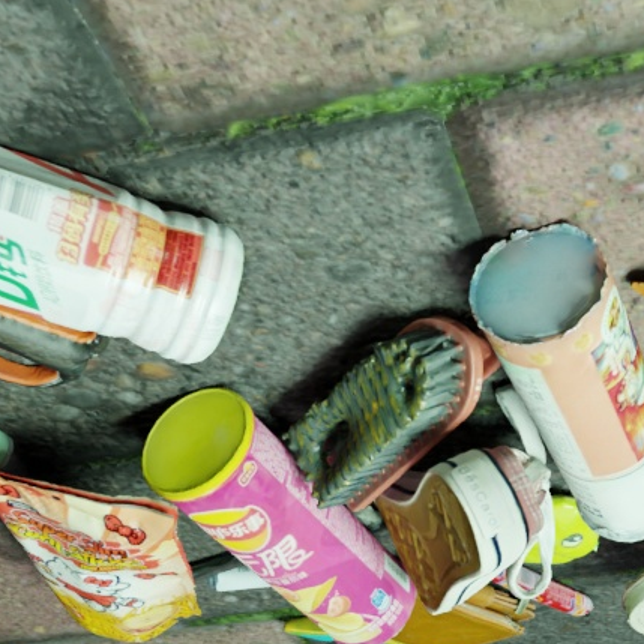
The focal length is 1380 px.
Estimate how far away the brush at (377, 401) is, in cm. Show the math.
Edges: (309, 482), (477, 332)
Actual span across the line of sight: about 12.3 cm
Span in pixels = sqrt((477 - 309)^2 + (482 - 332)^2) = 225 px
Distance = focal length * actual span / span in pixels = 1380 * 12.3 / 225 = 75.4 cm
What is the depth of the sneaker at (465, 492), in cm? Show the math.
Edges: (402, 565), (542, 447)
Actual span across the line of sight: about 10.6 cm
Span in pixels = sqrt((542 - 402)^2 + (565 - 447)^2) = 183 px
Distance = focal length * actual span / span in pixels = 1380 * 10.6 / 183 = 79.9 cm
